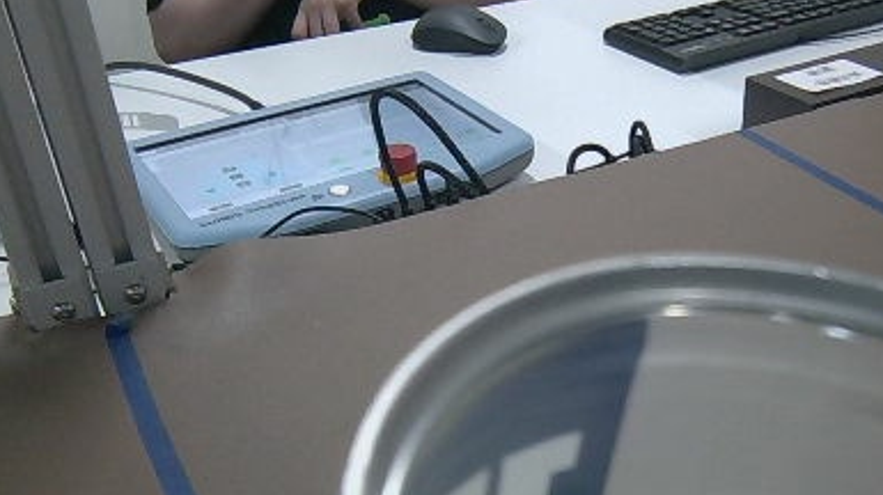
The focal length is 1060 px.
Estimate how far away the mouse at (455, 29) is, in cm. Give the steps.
Actual size ≈ 10.1 cm
Endpoints: (414, 27), (505, 33)
Apparent size = sqrt((505 - 414)^2 + (33 - 27)^2) = 91 px
Depth = focal length * actual size / apparent size = 1060 * 10.1 / 91 = 117.6 cm
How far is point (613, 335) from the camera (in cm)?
16.6
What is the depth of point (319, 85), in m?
1.067
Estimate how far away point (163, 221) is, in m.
0.772
